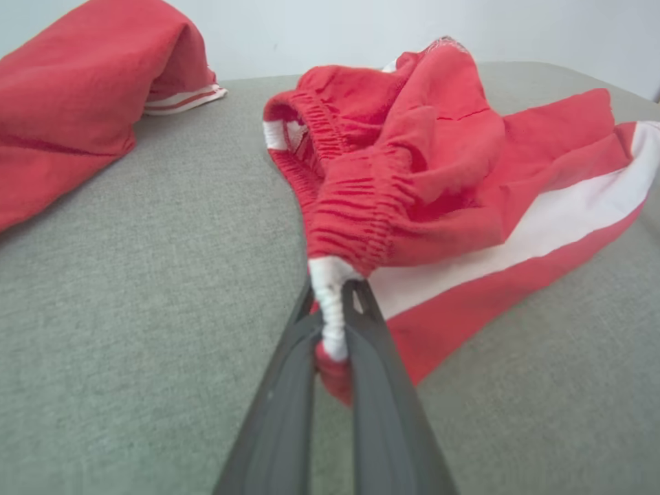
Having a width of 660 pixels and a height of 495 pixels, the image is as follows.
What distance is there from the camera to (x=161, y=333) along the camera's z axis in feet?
0.46

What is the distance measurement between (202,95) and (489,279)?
28.1 cm

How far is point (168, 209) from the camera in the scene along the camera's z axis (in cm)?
19.2

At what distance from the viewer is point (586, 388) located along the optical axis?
0.14 m

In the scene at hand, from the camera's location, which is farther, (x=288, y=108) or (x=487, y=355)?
(x=288, y=108)

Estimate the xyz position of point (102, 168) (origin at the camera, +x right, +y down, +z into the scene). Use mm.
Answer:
(-143, -50, 209)

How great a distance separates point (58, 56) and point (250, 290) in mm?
198

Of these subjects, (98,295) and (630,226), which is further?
(630,226)

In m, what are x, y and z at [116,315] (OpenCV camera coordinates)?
(-0.095, 0.030, 0.145)

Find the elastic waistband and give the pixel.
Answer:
(356, 200)

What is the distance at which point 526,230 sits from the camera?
0.619 feet

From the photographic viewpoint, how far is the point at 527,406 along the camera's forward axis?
0.13 m

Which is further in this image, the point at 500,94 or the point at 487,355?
the point at 500,94

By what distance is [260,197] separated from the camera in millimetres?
205

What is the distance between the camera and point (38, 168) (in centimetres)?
17.4

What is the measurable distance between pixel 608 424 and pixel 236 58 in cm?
61.2

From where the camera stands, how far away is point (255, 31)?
0.53m

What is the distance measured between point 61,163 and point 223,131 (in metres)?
0.11
